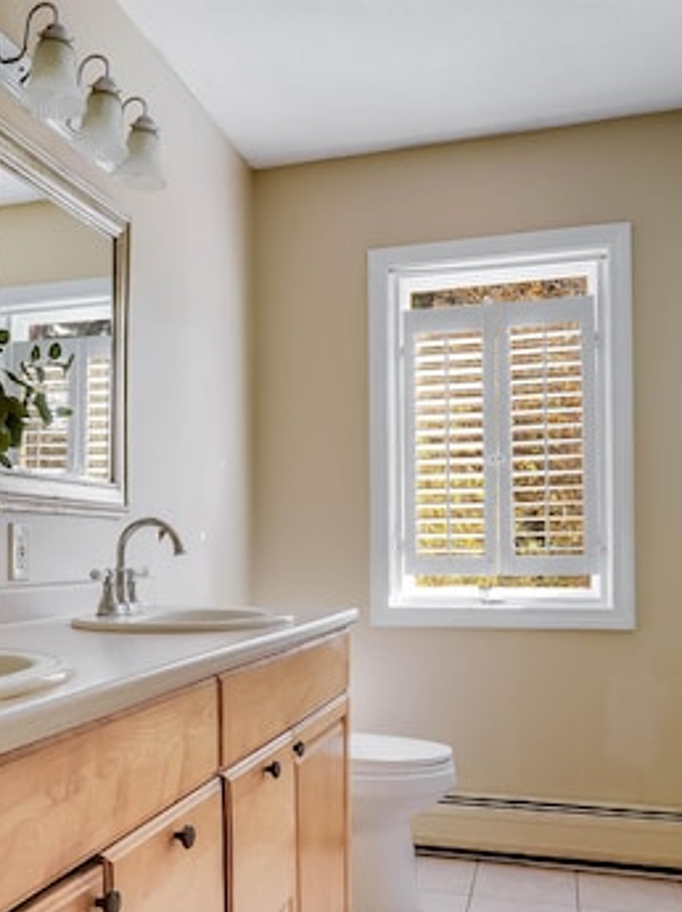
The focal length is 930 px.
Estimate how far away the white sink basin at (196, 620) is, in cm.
165.0
